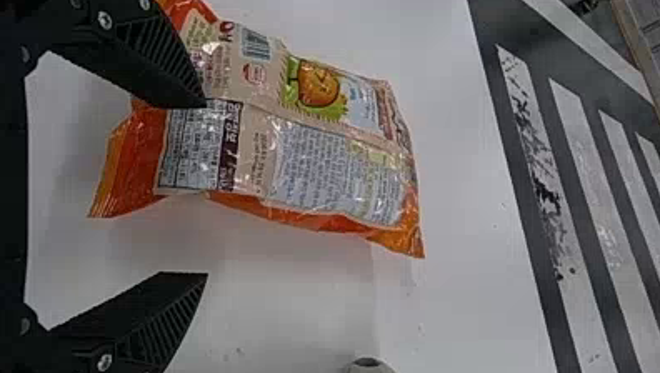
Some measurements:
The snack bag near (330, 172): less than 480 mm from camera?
Yes.
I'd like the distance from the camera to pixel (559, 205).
227.6 cm.
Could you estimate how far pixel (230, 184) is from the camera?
20.0 cm.
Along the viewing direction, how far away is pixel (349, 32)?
40.5 cm.
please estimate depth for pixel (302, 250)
27.7 cm.
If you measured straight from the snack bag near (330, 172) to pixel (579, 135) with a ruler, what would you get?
335.9 cm.
